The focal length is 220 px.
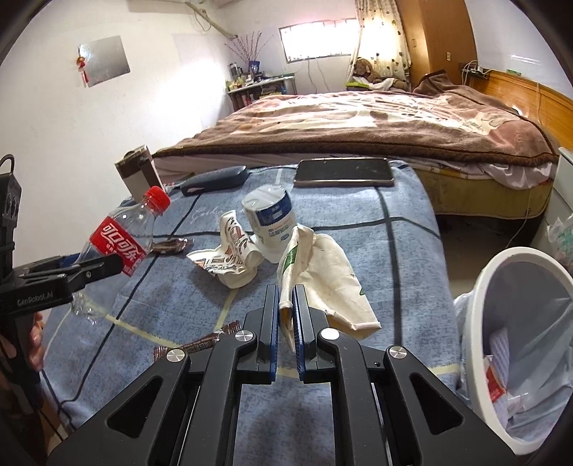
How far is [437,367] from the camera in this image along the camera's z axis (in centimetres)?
10.9

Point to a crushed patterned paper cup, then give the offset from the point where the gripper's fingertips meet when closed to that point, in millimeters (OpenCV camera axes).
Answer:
(229, 258), offset (-57, -14, 109)

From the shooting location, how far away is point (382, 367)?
64mm

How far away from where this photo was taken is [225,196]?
0.369m

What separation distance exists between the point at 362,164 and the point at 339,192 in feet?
0.272

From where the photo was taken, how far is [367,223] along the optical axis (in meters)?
0.234

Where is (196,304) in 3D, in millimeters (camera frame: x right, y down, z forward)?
(-88, 70, 214)

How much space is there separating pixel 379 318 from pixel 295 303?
96 mm

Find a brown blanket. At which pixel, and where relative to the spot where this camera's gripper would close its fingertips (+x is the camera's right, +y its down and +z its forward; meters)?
(357, 122), offset (0.312, -0.505, 0.641)

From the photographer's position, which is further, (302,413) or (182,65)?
(182,65)

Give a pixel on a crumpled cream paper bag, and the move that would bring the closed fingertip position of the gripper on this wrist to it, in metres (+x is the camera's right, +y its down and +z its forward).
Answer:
(322,272), offset (0.027, -0.013, 0.019)

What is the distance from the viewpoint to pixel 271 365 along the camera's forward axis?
0.226 feet

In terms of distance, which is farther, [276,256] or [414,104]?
[414,104]

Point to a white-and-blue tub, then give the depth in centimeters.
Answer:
(272, 219), 21.5 centimeters

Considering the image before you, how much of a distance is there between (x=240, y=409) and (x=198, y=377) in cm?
10.1

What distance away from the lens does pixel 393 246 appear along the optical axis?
0.200 m

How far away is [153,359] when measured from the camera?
16.8 cm

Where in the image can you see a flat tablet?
[343,172]

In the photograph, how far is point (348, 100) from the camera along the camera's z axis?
3.962 ft

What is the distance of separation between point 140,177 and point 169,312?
0.311 metres

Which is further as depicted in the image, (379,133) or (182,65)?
(182,65)

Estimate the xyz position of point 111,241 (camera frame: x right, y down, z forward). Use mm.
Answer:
(-151, 3, 155)

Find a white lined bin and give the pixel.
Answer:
(474,315)
